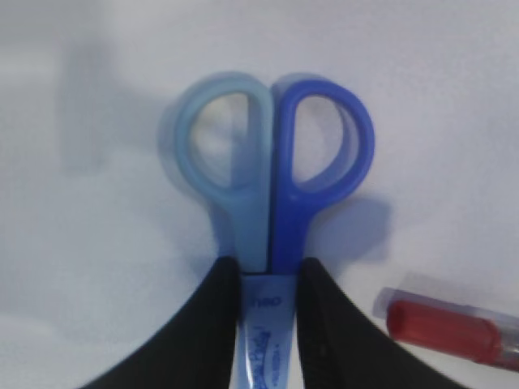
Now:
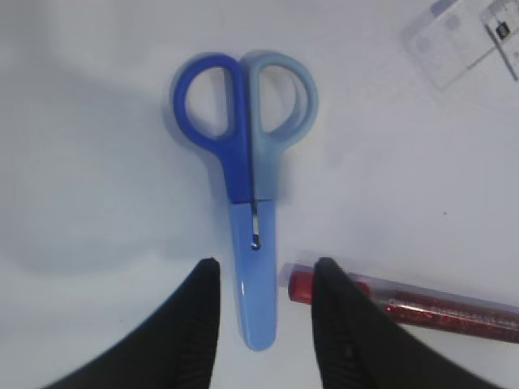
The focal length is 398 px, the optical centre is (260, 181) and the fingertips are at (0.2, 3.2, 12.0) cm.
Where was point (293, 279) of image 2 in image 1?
[397, 312]
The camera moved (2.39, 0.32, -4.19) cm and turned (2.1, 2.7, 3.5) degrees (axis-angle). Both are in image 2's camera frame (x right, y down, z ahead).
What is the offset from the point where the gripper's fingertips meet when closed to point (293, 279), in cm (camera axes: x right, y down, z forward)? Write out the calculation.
In image 1: (397, 312)
Lens distortion: small
Corrected for the turn = (397, 312) rotated by (-2.1, -2.7, -3.5) degrees = (386, 318)
Shift in x = 386 - 293 = 93 px
Pixels from centre = 386 - 260 = 126 px
Depth = (focal length * move right - pixels from centre * move ahead) / shift = (398 * 2.39 - 126 * (-4.19)) / 93 = (951.22 - (-527.94)) / 93 = 1479.16 / 93 = 15.9 cm
Right of the camera = (x - centre x) * depth / focal length = (293 - 260) * 15.9 / 398 = 1.3 cm
Down from the camera = (y - centre y) * depth / focal length = (279 - 181) * 15.9 / 398 = 3.9 cm
Offset = (right, down, depth) - fingertips = (1.3, 3.9, 15.9) - (0.2, 3.2, 12.0) = (1.1, 0.7, 3.9) cm
Would the fingertips close on that exact spot? no
